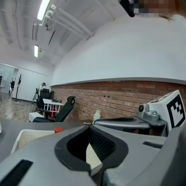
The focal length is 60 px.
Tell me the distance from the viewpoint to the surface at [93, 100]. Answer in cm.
Roughly 105.2 centimeters
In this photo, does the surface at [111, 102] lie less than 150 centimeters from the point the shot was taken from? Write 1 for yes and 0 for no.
1
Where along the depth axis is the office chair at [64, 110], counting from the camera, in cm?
Roughly 114.2 centimeters
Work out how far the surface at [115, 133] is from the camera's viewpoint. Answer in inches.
Roughly 2.8 inches
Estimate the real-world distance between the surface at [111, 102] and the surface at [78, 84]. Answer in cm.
Roughly 96.0 centimeters
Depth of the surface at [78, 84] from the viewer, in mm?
Roughly 1479 millimeters
